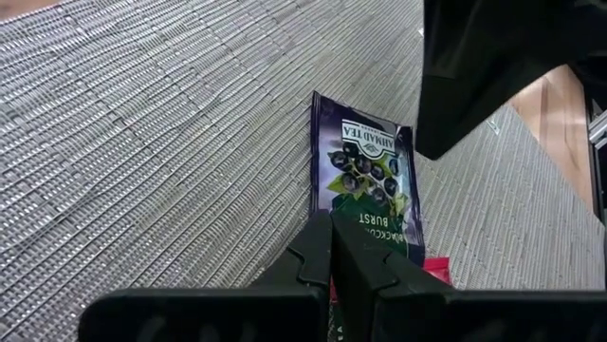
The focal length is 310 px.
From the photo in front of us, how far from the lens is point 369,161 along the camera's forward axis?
144mm

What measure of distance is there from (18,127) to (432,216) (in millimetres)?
180

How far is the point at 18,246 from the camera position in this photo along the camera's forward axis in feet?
0.27

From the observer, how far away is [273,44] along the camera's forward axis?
0.15 m

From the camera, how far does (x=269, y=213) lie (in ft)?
0.40

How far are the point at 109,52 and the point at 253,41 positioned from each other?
0.06m

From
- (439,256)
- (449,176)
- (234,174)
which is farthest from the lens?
(449,176)

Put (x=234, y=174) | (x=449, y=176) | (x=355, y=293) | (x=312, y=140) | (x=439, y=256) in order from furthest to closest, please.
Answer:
(x=449, y=176)
(x=439, y=256)
(x=312, y=140)
(x=234, y=174)
(x=355, y=293)

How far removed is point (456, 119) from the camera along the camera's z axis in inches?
5.20

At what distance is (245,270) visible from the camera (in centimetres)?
11.1

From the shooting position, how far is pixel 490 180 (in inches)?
8.52

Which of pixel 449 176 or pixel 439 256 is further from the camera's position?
pixel 449 176

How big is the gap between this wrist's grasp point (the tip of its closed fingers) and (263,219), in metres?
0.03

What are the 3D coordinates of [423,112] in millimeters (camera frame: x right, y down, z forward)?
(51, -26, 134)

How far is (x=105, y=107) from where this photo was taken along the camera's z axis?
10.3 cm

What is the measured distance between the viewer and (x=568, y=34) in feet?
0.36

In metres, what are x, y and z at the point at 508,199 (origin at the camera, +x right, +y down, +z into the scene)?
(0.148, 0.019, 0.222)

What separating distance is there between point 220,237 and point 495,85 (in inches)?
4.88

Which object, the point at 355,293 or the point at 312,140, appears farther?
the point at 312,140

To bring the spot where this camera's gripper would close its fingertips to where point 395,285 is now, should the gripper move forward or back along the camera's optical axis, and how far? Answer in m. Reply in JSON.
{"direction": "back", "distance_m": 0.050}

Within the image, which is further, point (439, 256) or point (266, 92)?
point (439, 256)

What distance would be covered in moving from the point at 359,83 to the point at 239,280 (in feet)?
0.40

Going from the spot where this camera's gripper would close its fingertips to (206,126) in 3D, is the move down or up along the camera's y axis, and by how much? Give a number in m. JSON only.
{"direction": "up", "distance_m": 0.037}

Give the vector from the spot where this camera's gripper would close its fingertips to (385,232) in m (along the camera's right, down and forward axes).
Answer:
(0.025, 0.007, 0.026)

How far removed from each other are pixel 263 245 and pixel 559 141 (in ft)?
1.12

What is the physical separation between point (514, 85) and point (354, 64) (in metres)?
0.08

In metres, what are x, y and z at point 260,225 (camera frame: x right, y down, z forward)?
(-0.018, 0.020, 0.119)
